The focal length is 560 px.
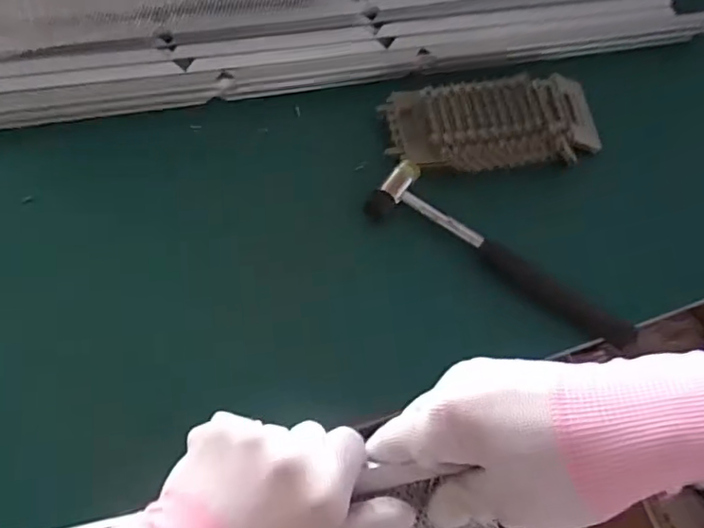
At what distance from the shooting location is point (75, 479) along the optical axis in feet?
1.770

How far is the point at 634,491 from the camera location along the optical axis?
0.226 metres

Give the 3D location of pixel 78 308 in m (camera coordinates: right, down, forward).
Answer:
(-0.293, 0.048, 0.570)

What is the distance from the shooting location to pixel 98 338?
22.73 inches

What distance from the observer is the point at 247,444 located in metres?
0.254

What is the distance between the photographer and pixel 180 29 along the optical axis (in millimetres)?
520

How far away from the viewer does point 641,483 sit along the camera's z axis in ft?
0.742

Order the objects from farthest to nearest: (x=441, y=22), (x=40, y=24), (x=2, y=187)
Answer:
(x=441, y=22) > (x=2, y=187) > (x=40, y=24)

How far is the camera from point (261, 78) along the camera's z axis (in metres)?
0.547

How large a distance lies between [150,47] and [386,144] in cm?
24.4

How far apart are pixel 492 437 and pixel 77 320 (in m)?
0.482

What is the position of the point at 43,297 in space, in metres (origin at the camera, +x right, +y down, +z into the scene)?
(-0.322, 0.035, 0.551)

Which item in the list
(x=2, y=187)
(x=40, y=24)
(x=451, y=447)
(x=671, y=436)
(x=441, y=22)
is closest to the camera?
(x=671, y=436)

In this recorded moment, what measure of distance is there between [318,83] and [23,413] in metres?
0.444

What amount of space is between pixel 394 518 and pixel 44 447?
42.7cm

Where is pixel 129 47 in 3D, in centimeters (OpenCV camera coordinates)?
(-21.4, -20.7, 51.1)

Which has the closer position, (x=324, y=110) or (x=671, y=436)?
(x=671, y=436)

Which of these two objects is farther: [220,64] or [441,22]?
[441,22]

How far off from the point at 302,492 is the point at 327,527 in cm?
2.1

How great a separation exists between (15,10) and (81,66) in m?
0.071

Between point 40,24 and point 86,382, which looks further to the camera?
point 86,382

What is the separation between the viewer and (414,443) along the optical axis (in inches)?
10.05

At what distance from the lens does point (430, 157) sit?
0.526 metres
